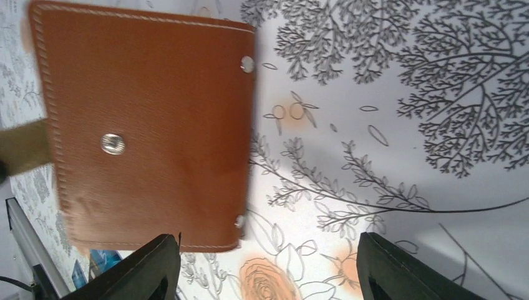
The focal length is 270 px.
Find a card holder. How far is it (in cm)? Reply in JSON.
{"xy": [150, 125], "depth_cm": 11.1}
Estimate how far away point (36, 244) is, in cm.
46.7
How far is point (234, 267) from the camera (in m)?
0.148
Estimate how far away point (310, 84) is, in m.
0.103
